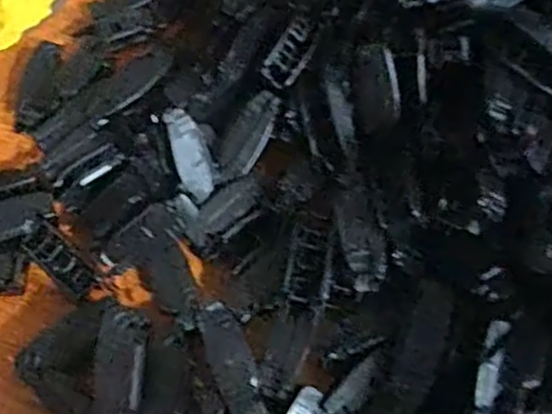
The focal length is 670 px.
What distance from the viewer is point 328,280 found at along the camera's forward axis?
28.8cm

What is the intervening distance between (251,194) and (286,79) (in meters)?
0.054

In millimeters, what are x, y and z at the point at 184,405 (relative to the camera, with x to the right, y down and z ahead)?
(-36, 75, 261)

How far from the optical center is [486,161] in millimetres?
280

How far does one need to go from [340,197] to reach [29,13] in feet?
0.668

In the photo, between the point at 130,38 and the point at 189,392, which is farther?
the point at 130,38

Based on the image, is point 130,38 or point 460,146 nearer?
point 460,146

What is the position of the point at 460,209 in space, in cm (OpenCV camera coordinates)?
(7.2, 0.0, 28.2)

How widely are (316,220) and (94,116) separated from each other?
11.5 centimetres

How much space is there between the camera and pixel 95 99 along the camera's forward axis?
0.317 metres

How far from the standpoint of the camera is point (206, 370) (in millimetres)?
271

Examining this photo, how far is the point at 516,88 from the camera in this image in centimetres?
27.7

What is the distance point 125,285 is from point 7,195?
0.227 feet

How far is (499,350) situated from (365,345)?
0.050 meters

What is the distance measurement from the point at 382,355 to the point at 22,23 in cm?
25.2

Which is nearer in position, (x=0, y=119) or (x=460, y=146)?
(x=460, y=146)

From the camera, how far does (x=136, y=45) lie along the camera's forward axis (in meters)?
0.337

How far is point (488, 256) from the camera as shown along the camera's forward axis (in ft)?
0.907

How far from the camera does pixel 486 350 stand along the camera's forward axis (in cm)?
25.1

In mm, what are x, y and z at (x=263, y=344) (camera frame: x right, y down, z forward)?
(-6, 55, 279)

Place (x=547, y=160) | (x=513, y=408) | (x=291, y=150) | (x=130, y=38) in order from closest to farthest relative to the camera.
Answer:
(x=513, y=408) < (x=547, y=160) < (x=291, y=150) < (x=130, y=38)

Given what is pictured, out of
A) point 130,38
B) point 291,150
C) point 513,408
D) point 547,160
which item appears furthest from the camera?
point 130,38

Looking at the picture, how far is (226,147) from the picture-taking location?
30.6 cm
